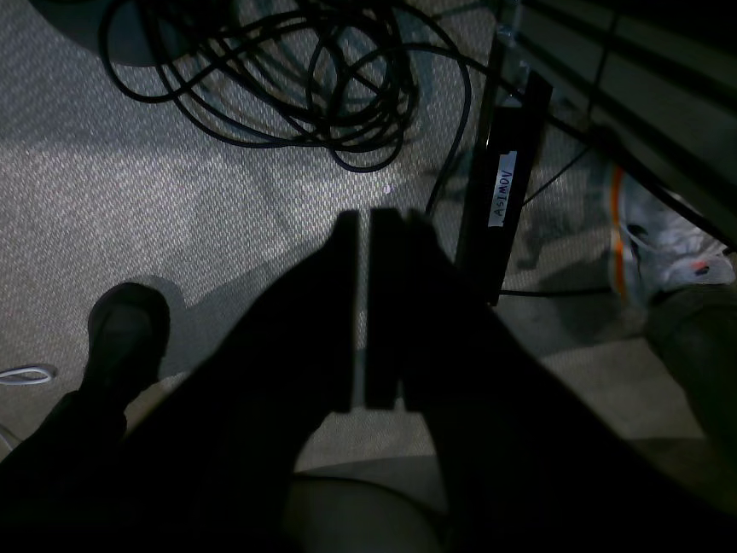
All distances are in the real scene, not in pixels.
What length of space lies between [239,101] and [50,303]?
532 millimetres

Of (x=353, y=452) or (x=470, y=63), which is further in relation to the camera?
(x=353, y=452)

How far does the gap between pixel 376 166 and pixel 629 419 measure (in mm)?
772

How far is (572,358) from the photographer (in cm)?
87.5

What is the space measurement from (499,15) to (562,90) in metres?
0.24

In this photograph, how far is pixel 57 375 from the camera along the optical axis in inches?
37.46

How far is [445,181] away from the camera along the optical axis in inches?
26.60

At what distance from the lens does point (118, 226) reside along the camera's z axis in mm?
748

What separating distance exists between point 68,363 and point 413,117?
0.81 meters

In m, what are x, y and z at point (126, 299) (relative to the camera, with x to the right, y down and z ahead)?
(-0.405, 0.038, 0.789)

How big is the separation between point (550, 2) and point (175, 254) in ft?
2.10

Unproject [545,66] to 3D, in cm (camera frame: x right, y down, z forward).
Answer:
(15.6, -18.5, 40.2)

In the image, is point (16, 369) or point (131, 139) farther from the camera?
point (16, 369)

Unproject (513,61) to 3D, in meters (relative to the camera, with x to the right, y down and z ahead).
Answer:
(0.165, -0.243, 0.517)

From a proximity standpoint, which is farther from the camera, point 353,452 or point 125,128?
point 353,452

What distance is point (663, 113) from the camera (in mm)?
241

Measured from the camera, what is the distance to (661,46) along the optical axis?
244mm

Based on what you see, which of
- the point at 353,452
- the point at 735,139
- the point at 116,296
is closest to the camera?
the point at 735,139

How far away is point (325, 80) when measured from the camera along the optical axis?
0.60m

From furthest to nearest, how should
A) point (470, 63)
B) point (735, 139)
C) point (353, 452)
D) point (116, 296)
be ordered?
point (353, 452) > point (116, 296) > point (470, 63) > point (735, 139)

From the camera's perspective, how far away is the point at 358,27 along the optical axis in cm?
56.1

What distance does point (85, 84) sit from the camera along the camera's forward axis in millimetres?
627

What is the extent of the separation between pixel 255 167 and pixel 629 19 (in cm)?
51.8
